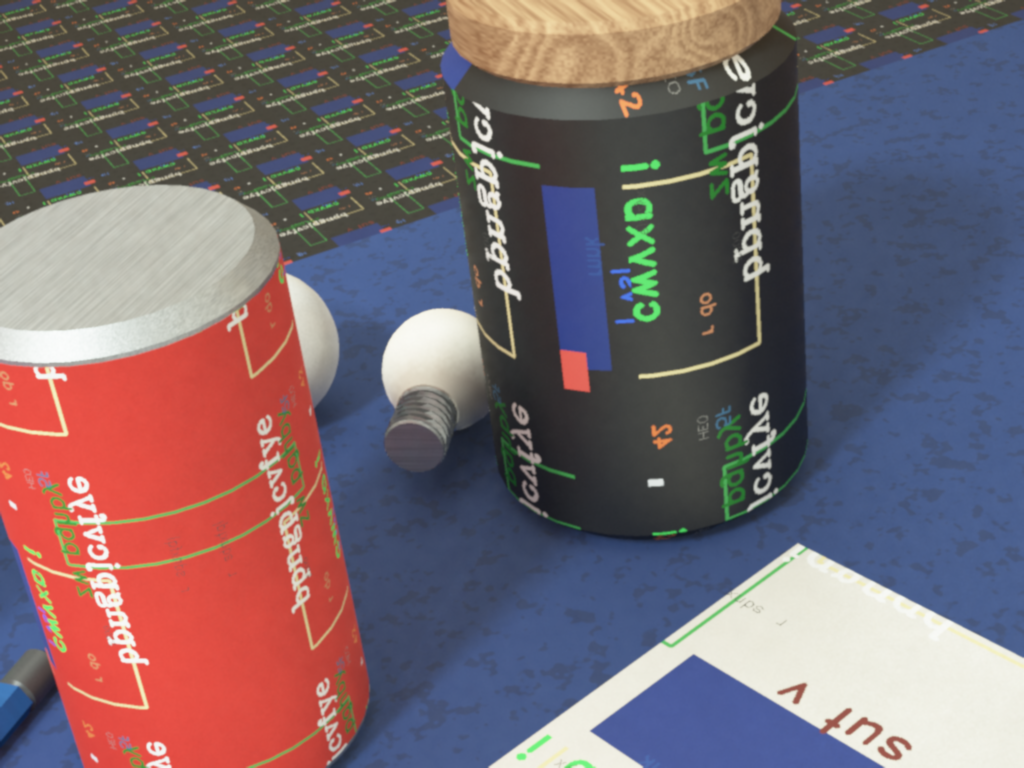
the bulb at (432,386) distance from viewpoint:
47.3 cm
the spot at pixel (806,547) camera depth:
43.8 cm
Euclidean distance the spot at pixel (629,275) to the spot at pixel (806,547):
8.7 cm
the spot at pixel (629,275) camera depth:
40.1 cm
the spot at pixel (300,151) camera depth:
282.2 cm
depth order the spot at pixel (489,160) vs the spot at pixel (54,22) - farther:
The spot at pixel (54,22)
